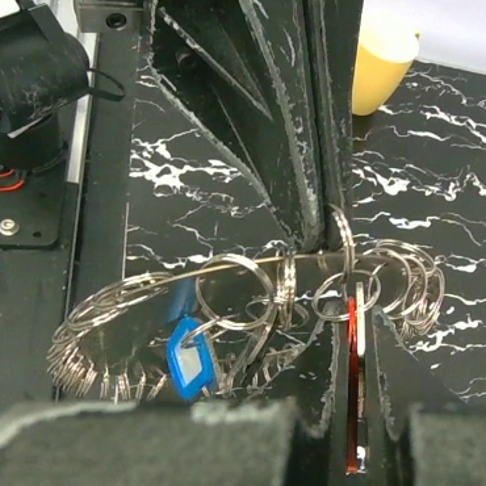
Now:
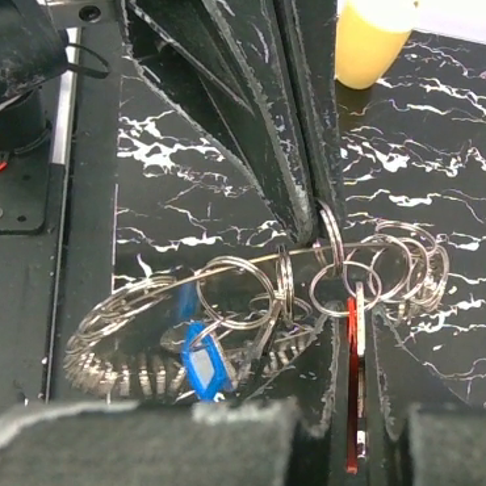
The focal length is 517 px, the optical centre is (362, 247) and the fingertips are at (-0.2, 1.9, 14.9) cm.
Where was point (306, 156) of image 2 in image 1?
[320, 162]
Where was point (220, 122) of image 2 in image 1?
[232, 133]
